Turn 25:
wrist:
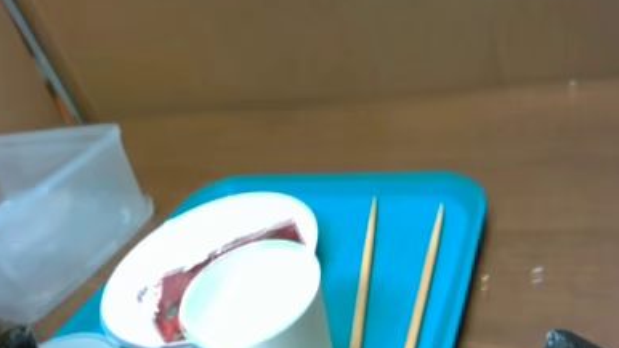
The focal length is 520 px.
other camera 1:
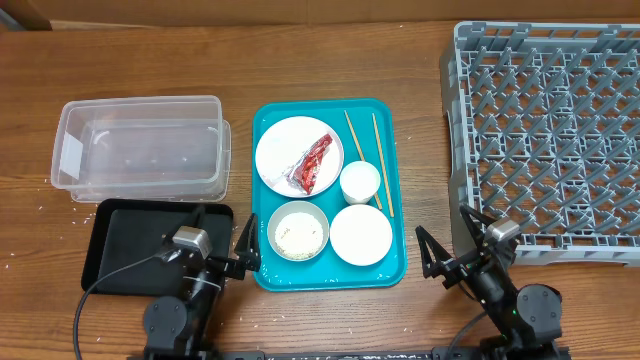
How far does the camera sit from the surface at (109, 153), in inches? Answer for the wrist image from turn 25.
20 in
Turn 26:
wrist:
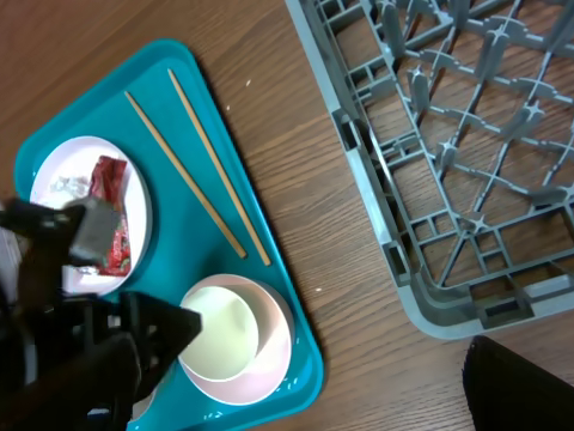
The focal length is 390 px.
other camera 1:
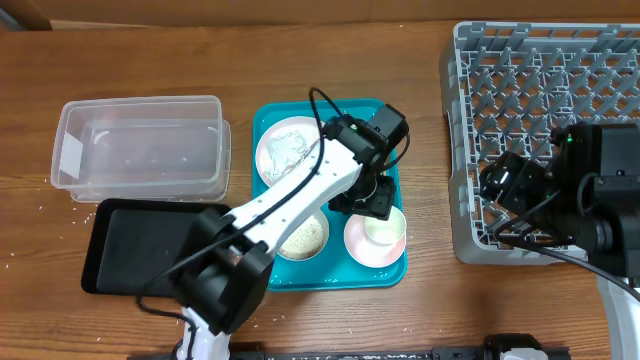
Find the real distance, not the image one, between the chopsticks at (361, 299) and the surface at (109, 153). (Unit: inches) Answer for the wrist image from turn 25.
12 in
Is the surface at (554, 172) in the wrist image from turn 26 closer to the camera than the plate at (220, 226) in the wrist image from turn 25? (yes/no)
yes
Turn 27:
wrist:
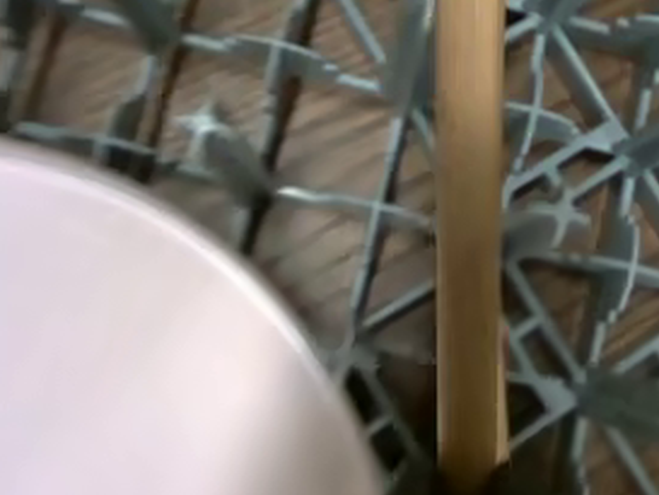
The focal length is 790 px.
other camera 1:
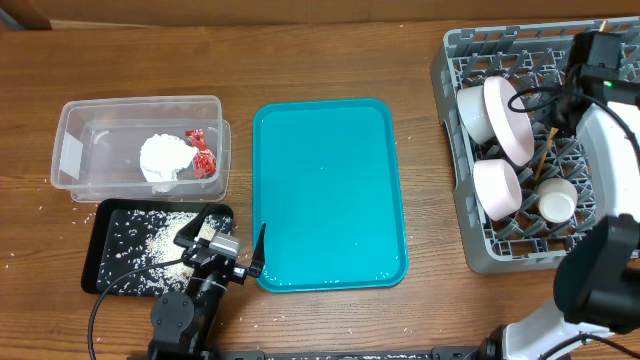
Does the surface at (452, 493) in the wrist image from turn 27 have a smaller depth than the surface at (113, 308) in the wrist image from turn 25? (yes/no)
yes
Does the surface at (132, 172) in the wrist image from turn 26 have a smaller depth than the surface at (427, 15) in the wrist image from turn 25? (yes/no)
yes
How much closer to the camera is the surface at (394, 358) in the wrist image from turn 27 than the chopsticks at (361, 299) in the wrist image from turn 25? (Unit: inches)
5 in
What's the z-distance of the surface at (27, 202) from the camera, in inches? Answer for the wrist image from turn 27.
7 in
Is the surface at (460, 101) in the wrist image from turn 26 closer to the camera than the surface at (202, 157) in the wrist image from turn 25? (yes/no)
yes
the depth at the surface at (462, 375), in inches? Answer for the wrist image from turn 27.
3 in
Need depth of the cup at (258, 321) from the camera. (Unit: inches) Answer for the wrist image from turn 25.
11 in
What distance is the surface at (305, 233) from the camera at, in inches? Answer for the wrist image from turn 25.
17 in
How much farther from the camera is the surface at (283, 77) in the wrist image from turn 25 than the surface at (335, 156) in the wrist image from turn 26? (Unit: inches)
14 in
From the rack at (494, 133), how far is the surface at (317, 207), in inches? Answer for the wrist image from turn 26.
6 in
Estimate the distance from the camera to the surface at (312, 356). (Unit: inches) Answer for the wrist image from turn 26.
15 in
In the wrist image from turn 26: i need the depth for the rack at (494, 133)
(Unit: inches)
12 in
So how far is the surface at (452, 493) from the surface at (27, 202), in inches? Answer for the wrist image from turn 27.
5 in
